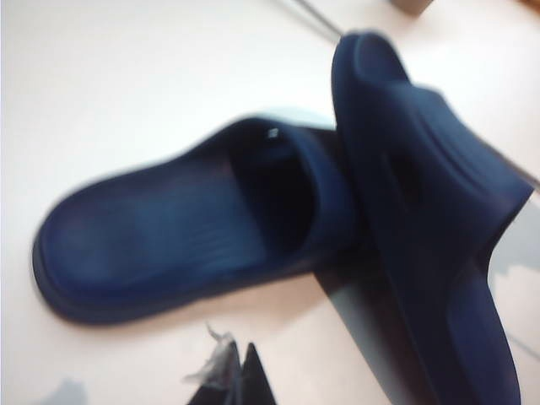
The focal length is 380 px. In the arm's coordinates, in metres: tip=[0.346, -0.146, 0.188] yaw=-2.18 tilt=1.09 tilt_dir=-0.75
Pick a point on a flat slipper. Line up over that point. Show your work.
Flat slipper: at (186, 236)
Going straight down, the gripper lands: below the picture
Error right in the picture ≈ -0.017 m
Error up in the picture ≈ 0.089 m
Picture right, in the arm's axes = (cos(yaw), sin(yaw)) = (cos(-2.18), sin(-2.18)) = (-0.572, -0.820)
Picture up, in the arm's axes = (-sin(yaw), cos(yaw)) = (0.820, -0.572)
Move = error right * picture right + error up * picture up = -0.017 * (-0.572, -0.820) + 0.089 * (0.820, -0.572) = (0.083, -0.037) m
Target = tip + move = (0.346, -0.146) + (0.083, -0.037) = (0.429, -0.183) m
Length of the move = sqrt(0.083^2 + (-0.037)^2) = 0.091 m
Lined up before moving (within 0.02 m)? 0.091 >= 0.02, so no
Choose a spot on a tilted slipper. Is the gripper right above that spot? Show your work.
Tilted slipper: at (430, 227)
Going straight down, the gripper lands: below the picture
Error right in the picture ≈ 0.115 m
Error up in the picture ≈ 0.088 m
Picture right, in the arm's axes = (cos(yaw), sin(yaw)) = (cos(-2.18), sin(-2.18)) = (-0.572, -0.820)
Picture up, in the arm's axes = (-sin(yaw), cos(yaw)) = (0.820, -0.572)
Move = error right * picture right + error up * picture up = 0.115 * (-0.572, -0.820) + 0.088 * (0.820, -0.572) = (0.006, -0.145) m
Target = tip + move = (0.346, -0.146) + (0.006, -0.145) = (0.352, -0.291) m
Length of the move = sqrt(0.006^2 + (-0.145)^2) = 0.145 m
Lined up (within 0.02 m)? 0.145 >= 0.02, so no
